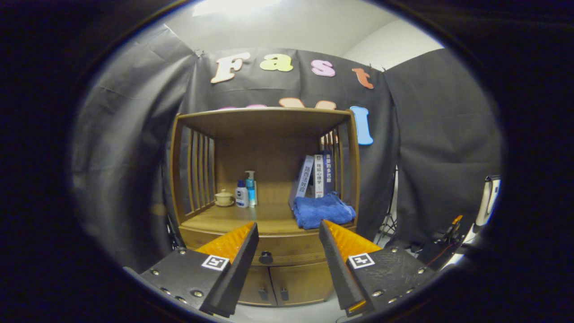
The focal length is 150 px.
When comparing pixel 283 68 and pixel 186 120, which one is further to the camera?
pixel 283 68

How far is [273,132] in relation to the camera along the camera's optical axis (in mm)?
612

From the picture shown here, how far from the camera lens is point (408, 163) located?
32.87 inches

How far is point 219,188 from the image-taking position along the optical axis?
673 mm

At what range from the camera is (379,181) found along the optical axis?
2.881 feet

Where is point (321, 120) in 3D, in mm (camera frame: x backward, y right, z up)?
(-467, 104, 185)

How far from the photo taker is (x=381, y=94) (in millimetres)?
917

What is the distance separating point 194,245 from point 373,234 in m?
1.241

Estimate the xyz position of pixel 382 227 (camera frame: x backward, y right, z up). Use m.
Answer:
(-1.017, 0.818, -0.609)

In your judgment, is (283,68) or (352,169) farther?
(283,68)

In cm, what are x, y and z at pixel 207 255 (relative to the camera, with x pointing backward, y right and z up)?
(-6.3, -5.0, -6.2)

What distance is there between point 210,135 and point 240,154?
0.186 meters

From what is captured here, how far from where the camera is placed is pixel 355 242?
91 millimetres

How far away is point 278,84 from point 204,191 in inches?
32.27

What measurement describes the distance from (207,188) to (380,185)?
3.438ft

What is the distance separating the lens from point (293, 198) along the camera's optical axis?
56.6 cm

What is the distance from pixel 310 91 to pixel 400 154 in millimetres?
871

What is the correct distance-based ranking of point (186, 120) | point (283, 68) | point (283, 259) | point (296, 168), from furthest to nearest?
point (283, 68) > point (296, 168) > point (186, 120) > point (283, 259)

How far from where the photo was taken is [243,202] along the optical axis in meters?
0.587

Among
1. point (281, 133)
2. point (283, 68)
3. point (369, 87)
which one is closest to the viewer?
point (281, 133)

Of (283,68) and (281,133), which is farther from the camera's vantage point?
(283,68)

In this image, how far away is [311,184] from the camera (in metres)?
0.605

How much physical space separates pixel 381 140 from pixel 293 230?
896mm
